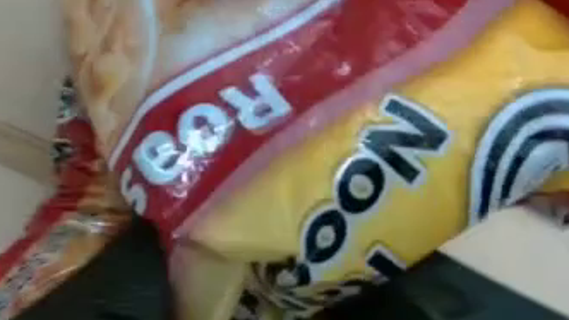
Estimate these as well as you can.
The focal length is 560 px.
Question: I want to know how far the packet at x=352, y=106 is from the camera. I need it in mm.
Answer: ~69 mm

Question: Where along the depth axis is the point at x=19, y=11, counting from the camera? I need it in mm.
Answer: ~116 mm

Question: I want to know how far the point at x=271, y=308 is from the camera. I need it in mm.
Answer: ~80 mm

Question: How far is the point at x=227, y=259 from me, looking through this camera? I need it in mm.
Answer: ~71 mm

